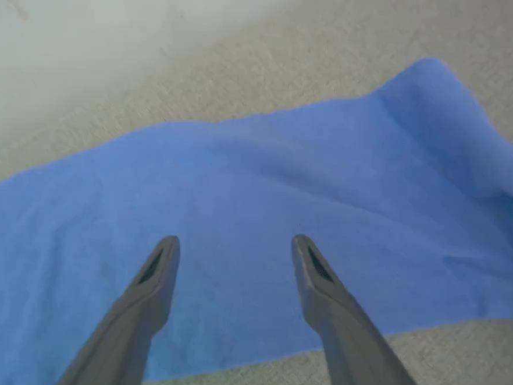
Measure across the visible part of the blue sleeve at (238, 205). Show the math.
Physical size ≈ 12.8 cm
Opposite edges: (226, 120), (260, 361)
Size in pixels = √((260 - 226)² + (361 - 120)²) = 243 px
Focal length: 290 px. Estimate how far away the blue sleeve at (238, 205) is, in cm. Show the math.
Distance = focal length × physical size / size in pixels = 290 × 12.8 / 243 = 15.3 cm
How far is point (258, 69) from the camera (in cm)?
20.2
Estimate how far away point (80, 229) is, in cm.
15.0
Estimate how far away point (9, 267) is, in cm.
14.2
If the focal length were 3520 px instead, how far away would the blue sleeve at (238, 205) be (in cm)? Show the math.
Distance = focal length × physical size / size in pixels = 3520 × 12.8 / 243 = 185.4 cm
